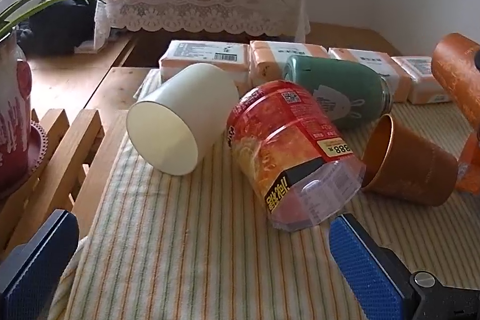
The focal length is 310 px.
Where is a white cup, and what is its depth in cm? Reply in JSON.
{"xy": [176, 123], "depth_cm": 23.7}
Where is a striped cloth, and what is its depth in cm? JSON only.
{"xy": [187, 309], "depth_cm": 17.4}
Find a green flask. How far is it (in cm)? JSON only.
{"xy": [352, 94], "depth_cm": 28.9}
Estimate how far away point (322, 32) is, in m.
1.533
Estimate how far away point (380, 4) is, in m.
1.563
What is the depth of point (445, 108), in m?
0.371
